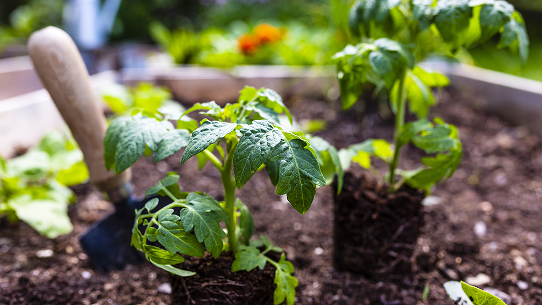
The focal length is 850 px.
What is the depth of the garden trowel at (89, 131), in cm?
61.6
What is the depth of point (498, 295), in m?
0.604
